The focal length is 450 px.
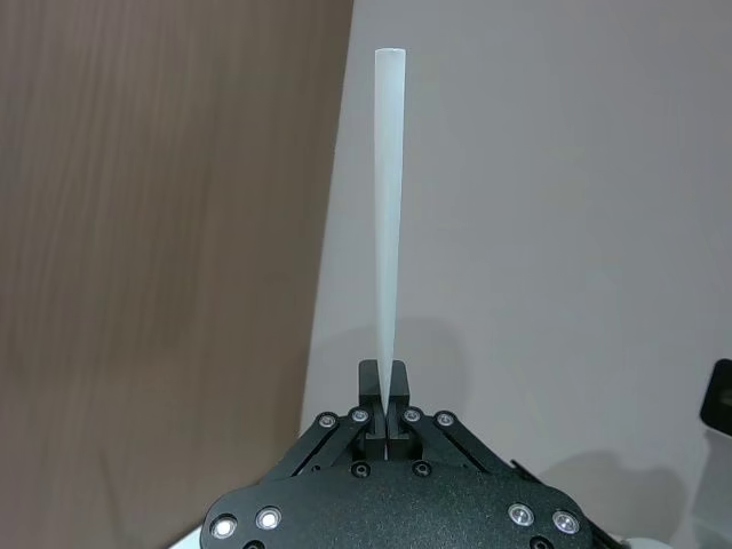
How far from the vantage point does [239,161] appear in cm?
49.2

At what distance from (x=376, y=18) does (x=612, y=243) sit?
0.498 meters

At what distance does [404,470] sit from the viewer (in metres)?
0.095

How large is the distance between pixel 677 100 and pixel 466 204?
0.299 meters

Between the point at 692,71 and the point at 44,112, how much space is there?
70.9cm

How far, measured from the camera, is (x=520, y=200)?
2.127ft

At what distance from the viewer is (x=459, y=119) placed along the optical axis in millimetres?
674

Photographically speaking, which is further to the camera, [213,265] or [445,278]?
[445,278]

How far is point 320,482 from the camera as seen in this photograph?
0.307 ft

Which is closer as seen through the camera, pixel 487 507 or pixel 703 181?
pixel 487 507

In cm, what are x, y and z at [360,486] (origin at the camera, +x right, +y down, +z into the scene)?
(-0.1, 4.2, 9.1)

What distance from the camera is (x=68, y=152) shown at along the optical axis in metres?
0.304

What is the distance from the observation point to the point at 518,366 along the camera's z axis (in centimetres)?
65.4

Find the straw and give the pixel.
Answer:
(386, 230)

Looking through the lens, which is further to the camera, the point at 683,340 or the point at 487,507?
the point at 683,340

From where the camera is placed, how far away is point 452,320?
0.684 metres

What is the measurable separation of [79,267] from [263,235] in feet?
0.838

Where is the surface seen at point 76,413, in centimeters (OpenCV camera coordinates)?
(-22.1, 10.1, 33.9)
